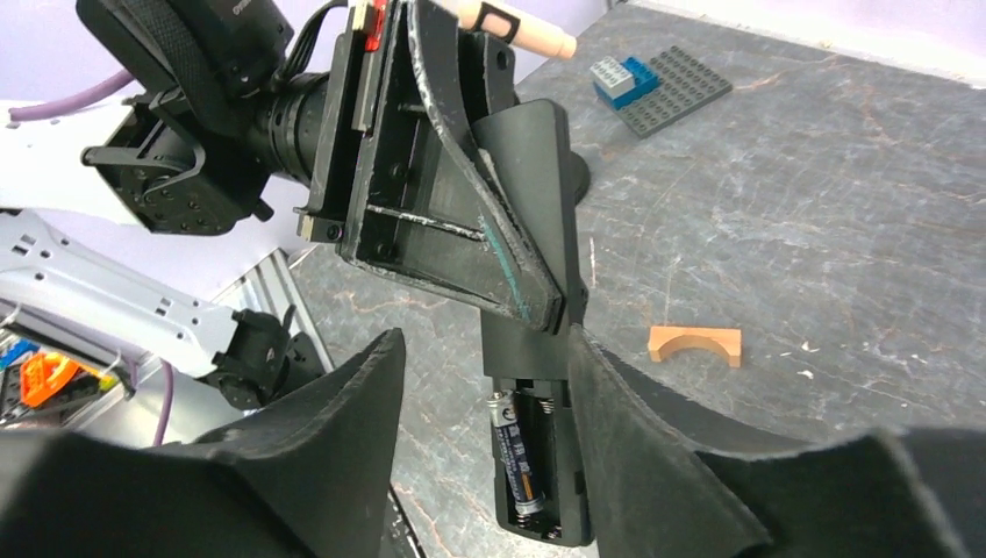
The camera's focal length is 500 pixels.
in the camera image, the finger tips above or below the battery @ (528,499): above
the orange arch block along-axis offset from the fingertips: 0.16m
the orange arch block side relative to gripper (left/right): right
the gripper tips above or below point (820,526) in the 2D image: above
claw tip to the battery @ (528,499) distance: 0.06m
